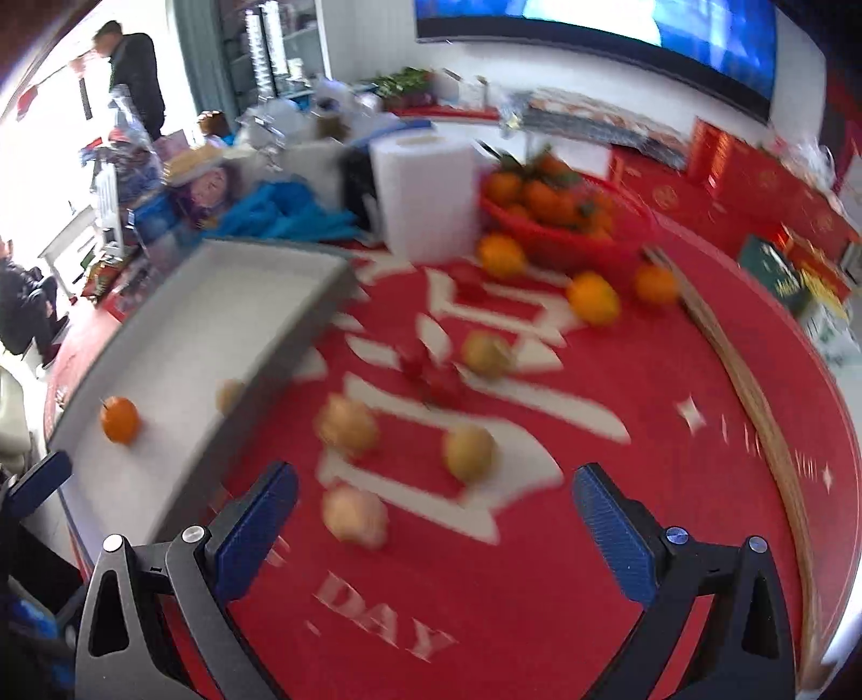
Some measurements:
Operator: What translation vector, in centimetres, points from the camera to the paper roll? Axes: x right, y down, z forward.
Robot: (-0.6, -13.5, 21.0)
